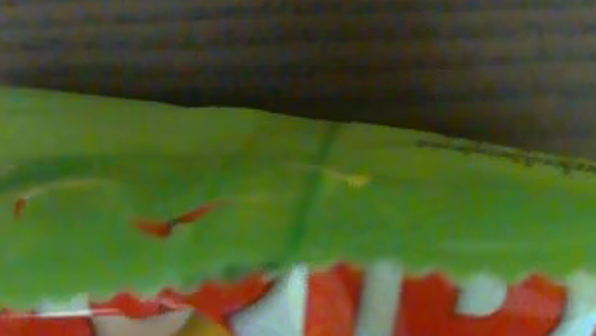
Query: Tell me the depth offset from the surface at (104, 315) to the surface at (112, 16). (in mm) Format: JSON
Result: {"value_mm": 23}
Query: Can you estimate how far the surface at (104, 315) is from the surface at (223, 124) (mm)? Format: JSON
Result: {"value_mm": 29}
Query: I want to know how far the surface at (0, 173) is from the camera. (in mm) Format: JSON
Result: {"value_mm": 75}
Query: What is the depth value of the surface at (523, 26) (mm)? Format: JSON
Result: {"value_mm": 89}
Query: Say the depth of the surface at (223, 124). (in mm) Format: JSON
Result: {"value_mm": 86}
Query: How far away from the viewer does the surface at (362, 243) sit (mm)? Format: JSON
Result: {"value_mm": 66}
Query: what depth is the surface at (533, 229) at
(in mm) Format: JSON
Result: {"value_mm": 67}
